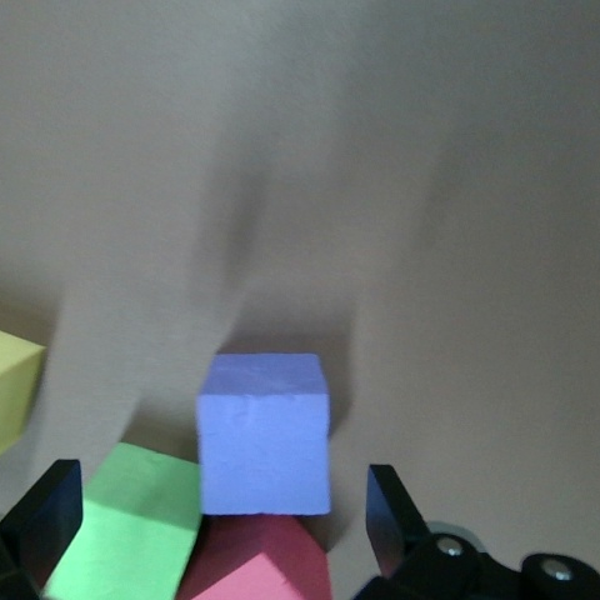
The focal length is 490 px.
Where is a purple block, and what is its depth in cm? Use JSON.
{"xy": [264, 403], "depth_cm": 21.5}
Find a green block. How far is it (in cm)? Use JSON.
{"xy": [130, 549], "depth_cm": 23.0}
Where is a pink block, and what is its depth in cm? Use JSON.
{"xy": [253, 556], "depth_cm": 23.1}
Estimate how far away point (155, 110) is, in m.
0.249
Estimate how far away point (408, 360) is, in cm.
26.8
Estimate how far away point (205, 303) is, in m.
0.268
